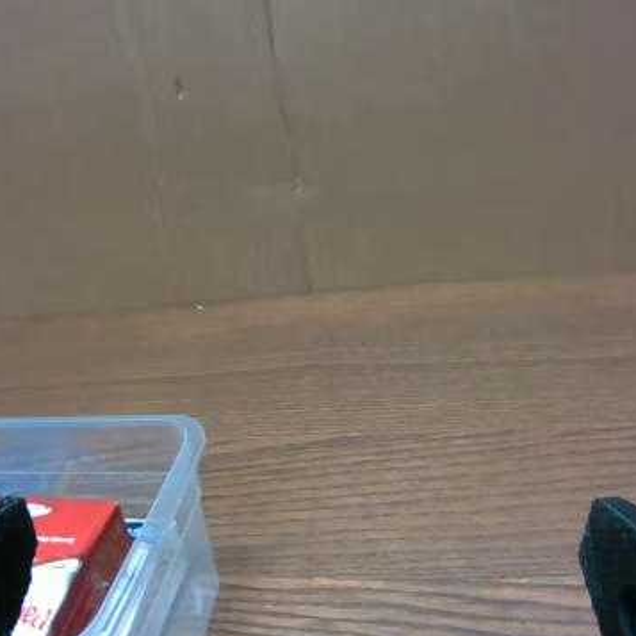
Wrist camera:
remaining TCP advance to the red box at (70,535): 11 cm
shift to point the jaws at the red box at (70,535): 10 cm to the left; 12 cm down
